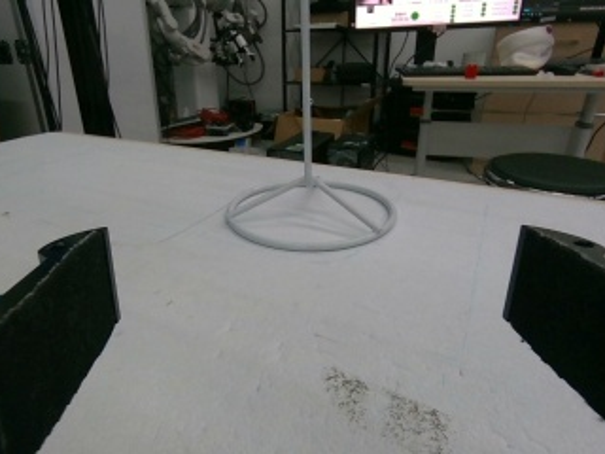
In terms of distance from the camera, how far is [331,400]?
6.64 inches

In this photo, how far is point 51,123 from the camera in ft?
4.291

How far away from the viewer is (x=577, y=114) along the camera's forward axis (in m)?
1.974

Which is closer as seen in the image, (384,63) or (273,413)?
(273,413)

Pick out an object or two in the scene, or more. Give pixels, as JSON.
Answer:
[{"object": "monitor", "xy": [437, 14]}]

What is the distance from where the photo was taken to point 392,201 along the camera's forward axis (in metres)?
0.370

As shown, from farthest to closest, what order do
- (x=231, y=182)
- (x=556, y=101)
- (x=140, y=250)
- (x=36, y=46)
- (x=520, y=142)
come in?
(x=556, y=101) > (x=520, y=142) > (x=36, y=46) > (x=231, y=182) > (x=140, y=250)

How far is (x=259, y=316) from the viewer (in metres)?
0.217

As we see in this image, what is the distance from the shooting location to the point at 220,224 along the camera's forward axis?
1.061ft

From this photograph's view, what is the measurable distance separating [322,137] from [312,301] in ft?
5.812

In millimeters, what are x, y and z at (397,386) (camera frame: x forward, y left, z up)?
(176, -40, -67)

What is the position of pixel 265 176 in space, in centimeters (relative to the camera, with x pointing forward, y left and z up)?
(43.3, 4.0, 5.3)

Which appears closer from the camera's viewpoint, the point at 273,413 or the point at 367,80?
the point at 273,413

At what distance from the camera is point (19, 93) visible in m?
2.063

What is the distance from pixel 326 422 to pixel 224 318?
0.080 meters

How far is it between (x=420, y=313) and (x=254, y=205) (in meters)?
0.174

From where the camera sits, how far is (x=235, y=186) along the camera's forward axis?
15.90 inches
